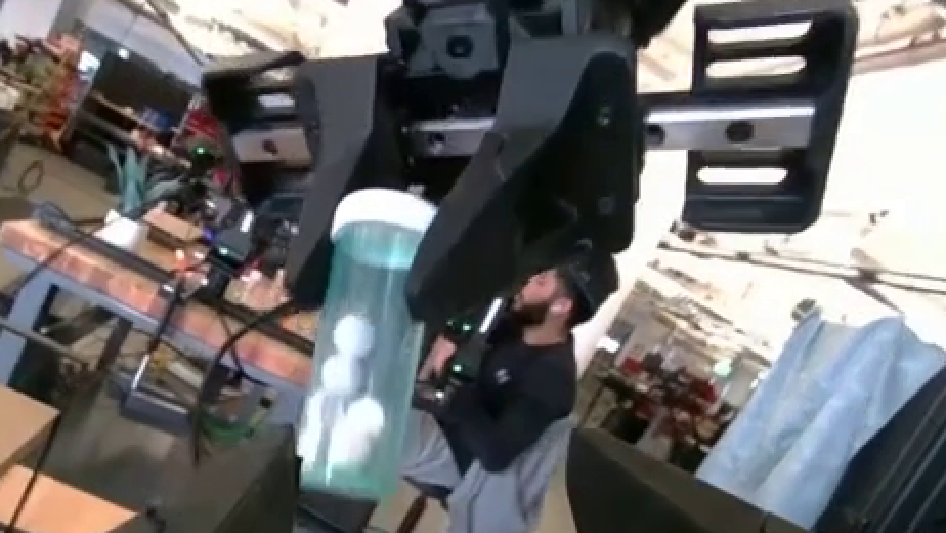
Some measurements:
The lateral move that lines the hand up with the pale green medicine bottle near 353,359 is 0.7 inches left.
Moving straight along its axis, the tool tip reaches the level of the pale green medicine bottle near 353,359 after 1.4 inches.
